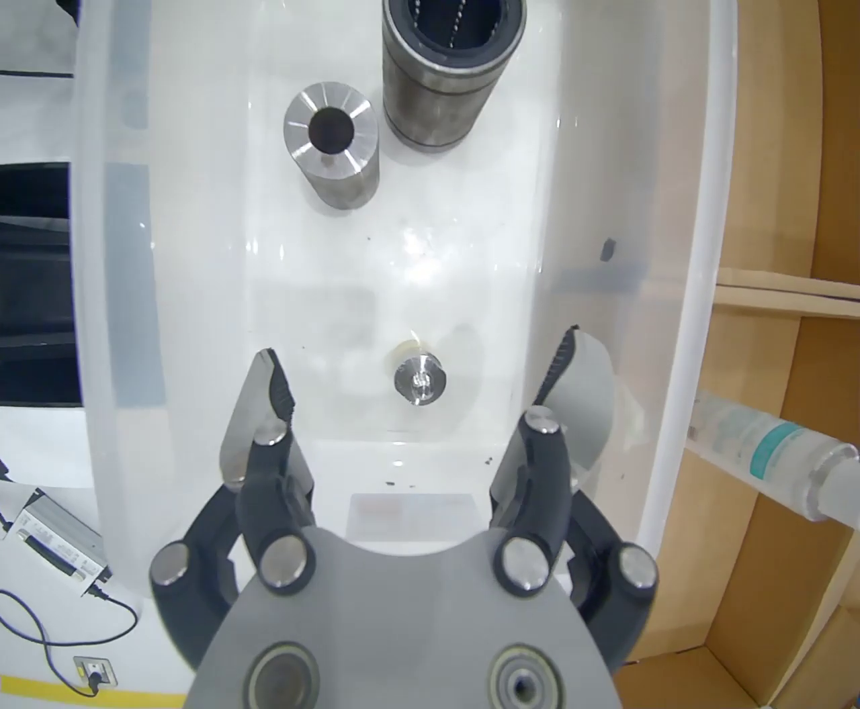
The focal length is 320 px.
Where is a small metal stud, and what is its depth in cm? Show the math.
Position in the image: (420, 382)
Edges: (404, 397), (438, 359)
Span in the image = √((438 - 404)² + (397 - 359)²) = 51 px
True span ≈ 2.4 cm
Distance from the camera = focal length · true span / span in the image = 320 · 2.4 / 51 = 15.1 cm
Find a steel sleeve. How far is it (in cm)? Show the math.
Position in the image: (334, 144)
Edges: (286, 146), (378, 144)
Span in the image = √((378 - 286)² + (146 - 144)²) = 92 px
True span ≈ 3.7 cm
Distance from the camera = focal length · true span / span in the image = 320 · 3.7 / 92 = 12.9 cm
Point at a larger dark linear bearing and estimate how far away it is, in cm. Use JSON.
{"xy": [447, 68], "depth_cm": 10.9}
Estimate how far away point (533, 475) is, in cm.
7.5
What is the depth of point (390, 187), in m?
0.178
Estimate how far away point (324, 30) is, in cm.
16.1
